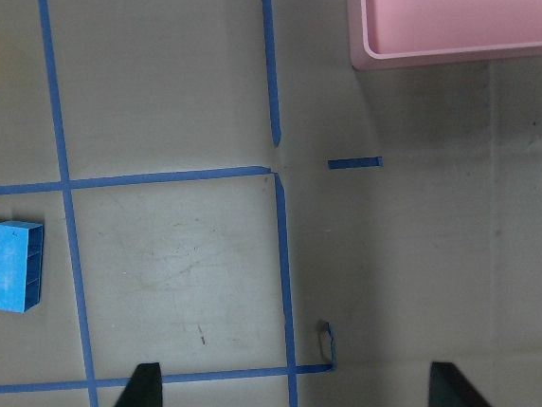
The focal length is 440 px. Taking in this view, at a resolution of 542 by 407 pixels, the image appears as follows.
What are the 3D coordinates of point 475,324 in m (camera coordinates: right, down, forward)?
(0.239, 0.142, 0.515)

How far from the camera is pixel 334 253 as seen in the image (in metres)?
0.505

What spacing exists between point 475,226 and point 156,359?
0.401m

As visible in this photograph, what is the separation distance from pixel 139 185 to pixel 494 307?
432mm

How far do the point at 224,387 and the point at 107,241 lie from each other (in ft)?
0.725

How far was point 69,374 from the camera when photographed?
519 millimetres

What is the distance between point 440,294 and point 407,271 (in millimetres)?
47

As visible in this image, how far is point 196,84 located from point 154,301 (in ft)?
0.823

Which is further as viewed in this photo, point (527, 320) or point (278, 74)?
point (527, 320)

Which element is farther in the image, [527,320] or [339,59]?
[527,320]

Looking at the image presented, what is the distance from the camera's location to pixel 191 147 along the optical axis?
49.0cm

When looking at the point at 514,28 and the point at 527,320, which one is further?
the point at 527,320

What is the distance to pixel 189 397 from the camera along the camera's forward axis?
1.715ft

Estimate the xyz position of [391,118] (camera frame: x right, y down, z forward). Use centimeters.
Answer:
(13.3, -9.4, 48.8)

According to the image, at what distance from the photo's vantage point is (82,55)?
47.8 cm

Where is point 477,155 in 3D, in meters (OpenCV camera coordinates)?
(0.229, -0.054, 0.493)

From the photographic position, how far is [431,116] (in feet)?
1.600

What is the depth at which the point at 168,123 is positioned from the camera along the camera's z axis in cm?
48.7

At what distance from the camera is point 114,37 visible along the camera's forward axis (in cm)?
47.6

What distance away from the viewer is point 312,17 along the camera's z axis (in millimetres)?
475

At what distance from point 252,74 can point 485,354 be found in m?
0.422
